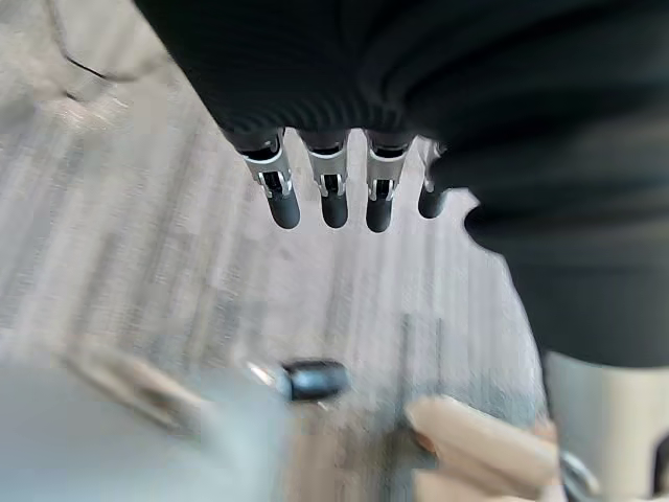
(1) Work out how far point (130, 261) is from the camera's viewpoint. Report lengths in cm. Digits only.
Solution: 51.3
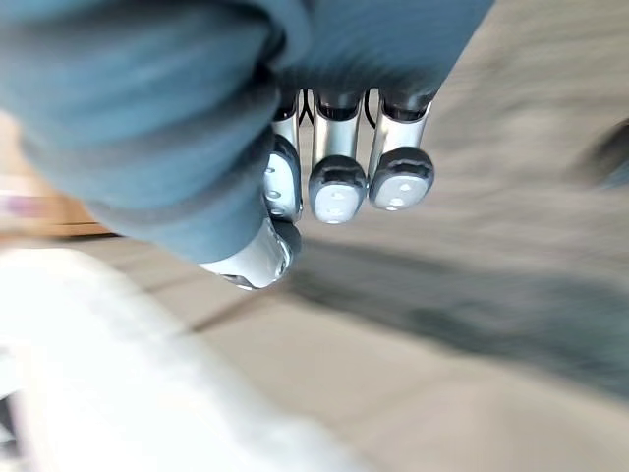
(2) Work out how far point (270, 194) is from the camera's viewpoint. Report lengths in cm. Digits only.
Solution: 11.3
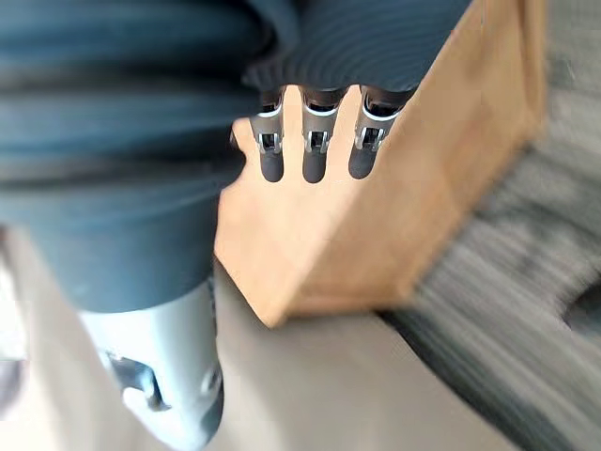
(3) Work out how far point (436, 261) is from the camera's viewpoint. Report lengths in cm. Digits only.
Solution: 59.4
